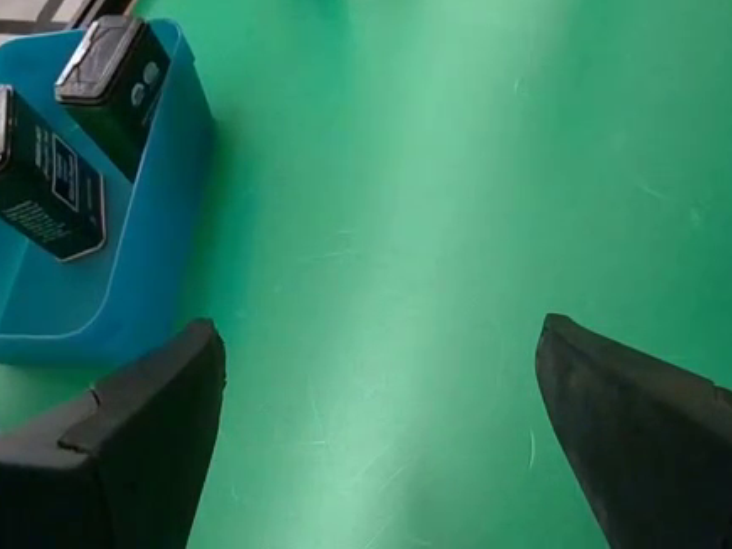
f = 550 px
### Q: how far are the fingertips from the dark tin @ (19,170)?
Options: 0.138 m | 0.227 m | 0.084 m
0.227 m

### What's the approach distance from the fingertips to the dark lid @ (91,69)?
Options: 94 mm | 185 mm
185 mm

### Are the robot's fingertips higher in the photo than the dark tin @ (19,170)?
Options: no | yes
no

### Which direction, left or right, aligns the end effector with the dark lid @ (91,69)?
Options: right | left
left

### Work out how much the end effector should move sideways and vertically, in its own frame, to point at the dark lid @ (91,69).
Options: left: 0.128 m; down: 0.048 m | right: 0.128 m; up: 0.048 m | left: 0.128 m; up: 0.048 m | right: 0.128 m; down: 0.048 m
left: 0.128 m; up: 0.048 m

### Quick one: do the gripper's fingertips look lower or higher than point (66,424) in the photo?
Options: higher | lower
higher

